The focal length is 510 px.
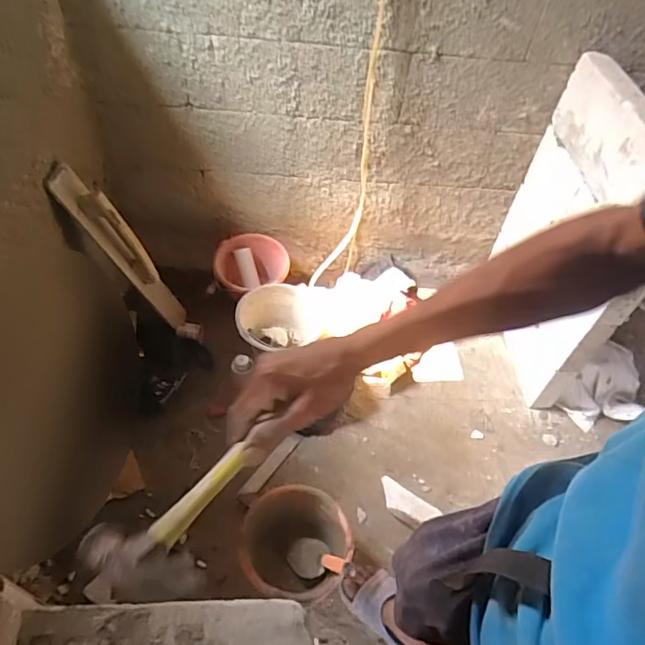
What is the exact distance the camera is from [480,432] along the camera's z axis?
1556 mm

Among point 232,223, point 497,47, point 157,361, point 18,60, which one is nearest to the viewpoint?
point 18,60

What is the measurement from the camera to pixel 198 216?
177.4cm

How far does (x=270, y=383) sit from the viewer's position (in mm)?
436

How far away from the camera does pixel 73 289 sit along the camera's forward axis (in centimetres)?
137.5

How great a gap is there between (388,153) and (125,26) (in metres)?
0.82

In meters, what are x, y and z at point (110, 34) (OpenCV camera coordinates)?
(-0.576, -0.783, 1.376)

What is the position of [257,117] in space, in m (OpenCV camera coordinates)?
(-0.199, -0.627, 1.549)

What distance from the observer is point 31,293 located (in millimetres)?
1277

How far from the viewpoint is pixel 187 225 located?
5.869ft

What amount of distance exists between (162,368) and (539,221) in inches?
48.59

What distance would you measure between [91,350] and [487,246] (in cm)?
142.2

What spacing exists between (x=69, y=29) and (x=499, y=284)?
1.46 m

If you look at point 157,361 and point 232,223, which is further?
point 232,223

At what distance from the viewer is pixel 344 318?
5.838 feet

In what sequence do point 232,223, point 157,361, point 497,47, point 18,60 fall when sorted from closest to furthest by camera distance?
point 18,60
point 497,47
point 157,361
point 232,223

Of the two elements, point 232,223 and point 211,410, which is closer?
point 211,410

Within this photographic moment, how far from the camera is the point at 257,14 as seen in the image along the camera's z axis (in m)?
1.34

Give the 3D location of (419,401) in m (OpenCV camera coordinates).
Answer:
(0.308, 0.251, 1.601)

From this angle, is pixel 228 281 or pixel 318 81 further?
pixel 228 281

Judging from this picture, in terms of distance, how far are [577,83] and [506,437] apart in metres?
1.02

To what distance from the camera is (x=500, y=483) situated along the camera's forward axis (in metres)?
1.42

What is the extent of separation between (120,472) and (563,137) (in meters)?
1.57
